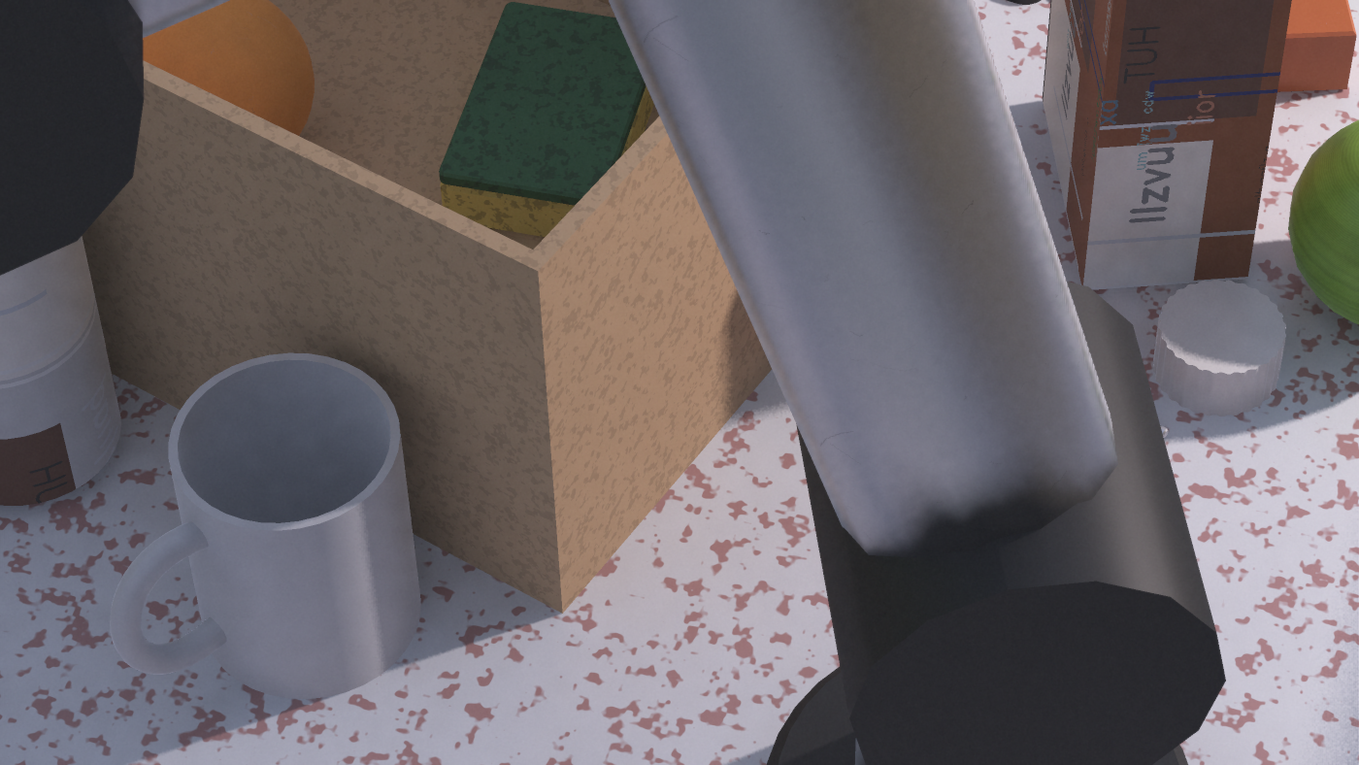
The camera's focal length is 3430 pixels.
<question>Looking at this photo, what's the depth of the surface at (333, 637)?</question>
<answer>Depth: 111.6 centimetres.</answer>
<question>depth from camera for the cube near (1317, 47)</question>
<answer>About 129.8 centimetres from the camera.</answer>
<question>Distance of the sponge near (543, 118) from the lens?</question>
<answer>Approximately 127.3 centimetres.</answer>
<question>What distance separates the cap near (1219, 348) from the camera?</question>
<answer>120.2 centimetres or so.</answer>
